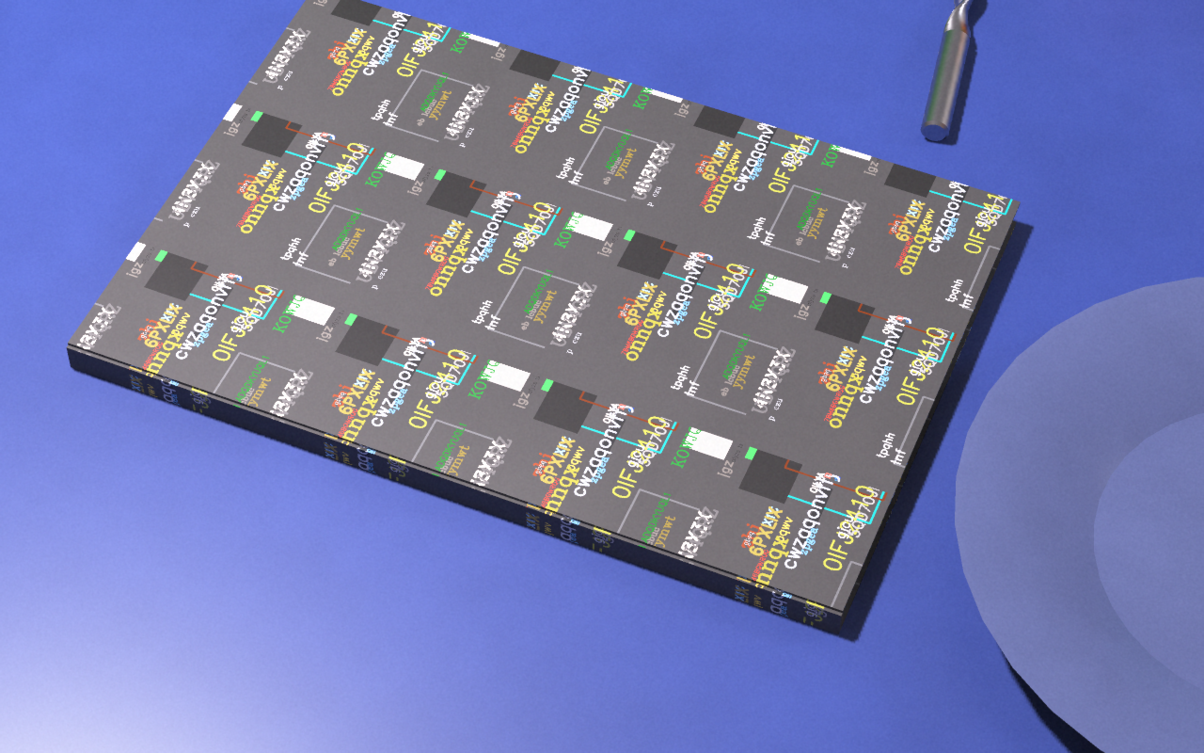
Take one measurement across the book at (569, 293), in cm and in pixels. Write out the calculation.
Real size ≈ 23.3 cm
Opposite edges: (193, 162), (931, 419)
Size in the image = sqrt((931 - 193)^2 + (419 - 162)^2) = 781 px
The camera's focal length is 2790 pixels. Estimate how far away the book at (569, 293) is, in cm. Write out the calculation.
Depth = focal length * real size / size in the image = 2790 * 23.3 / 781 = 83.2 cm
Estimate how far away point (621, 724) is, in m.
0.724
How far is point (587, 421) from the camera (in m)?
0.774
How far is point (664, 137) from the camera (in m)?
0.841
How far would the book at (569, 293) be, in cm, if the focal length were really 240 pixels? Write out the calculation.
Depth = focal length * real size / size in the image = 240 * 23.3 / 781 = 7.2 cm
